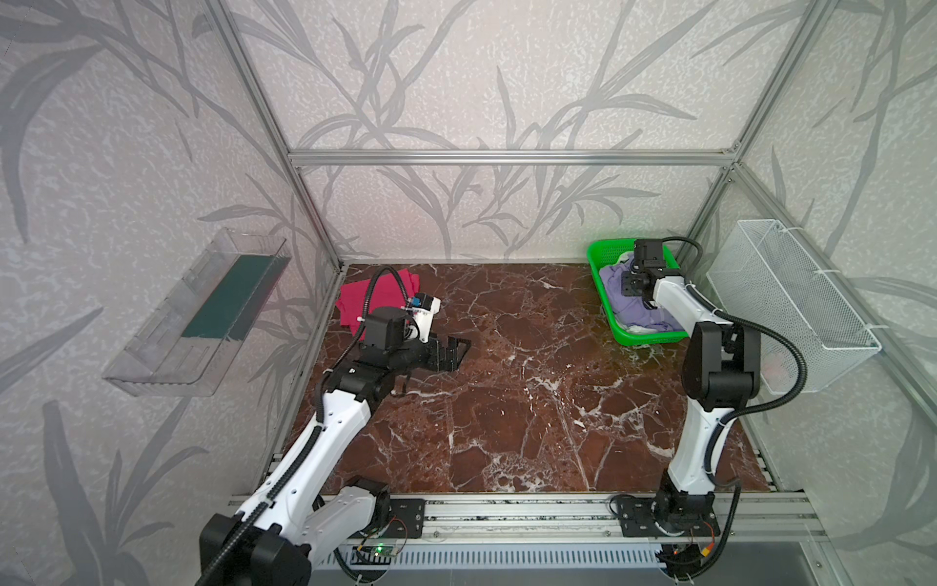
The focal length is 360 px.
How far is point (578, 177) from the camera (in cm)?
104.4
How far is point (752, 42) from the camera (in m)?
0.794
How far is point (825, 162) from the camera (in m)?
0.741
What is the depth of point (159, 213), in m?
0.619
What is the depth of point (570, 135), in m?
0.950
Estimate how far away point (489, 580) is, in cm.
68.7
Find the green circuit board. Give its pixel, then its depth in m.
(383, 550), 0.717 m
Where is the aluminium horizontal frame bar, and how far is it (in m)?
(686, 156), 0.968 m
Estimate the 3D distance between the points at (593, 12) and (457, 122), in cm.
37.8
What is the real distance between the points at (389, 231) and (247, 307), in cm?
59.8
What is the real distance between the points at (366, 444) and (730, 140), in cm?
121.6
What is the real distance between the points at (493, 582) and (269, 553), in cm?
48.3
